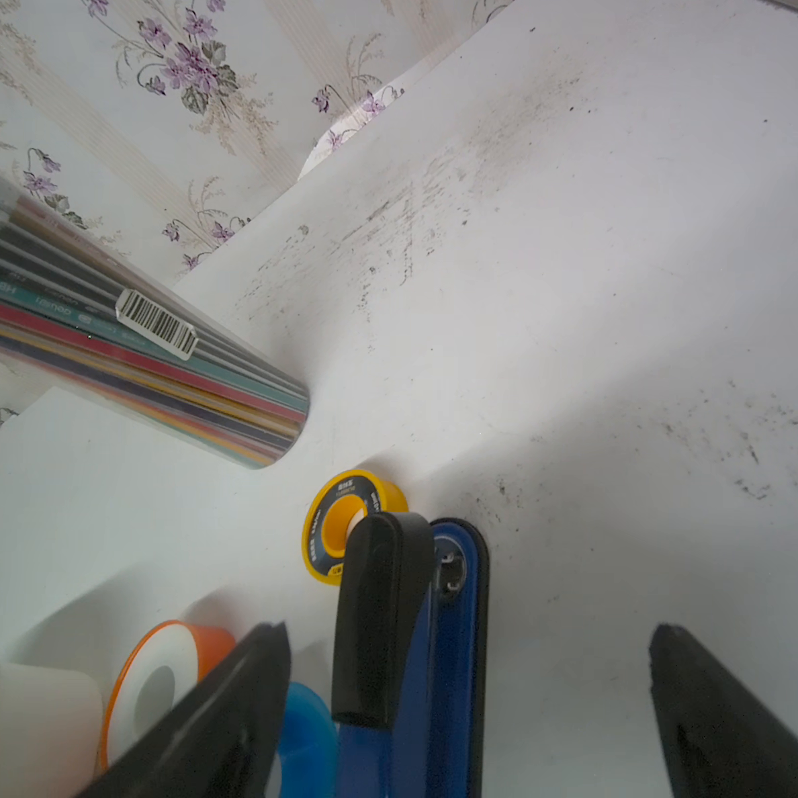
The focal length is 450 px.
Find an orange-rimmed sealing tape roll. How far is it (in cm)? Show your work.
Location: (357, 494)
Opposite edges: (305, 563), (383, 479)
Size in pixels = √((383 - 305)² + (563 - 479)²) = 115 px
Actual size ≈ 5.6 cm
Distance = focal length · actual size / size in pixels = 450 · 5.6 / 115 = 21.9 cm
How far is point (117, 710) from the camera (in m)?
0.238
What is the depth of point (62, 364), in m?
0.211
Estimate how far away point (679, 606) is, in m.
0.162
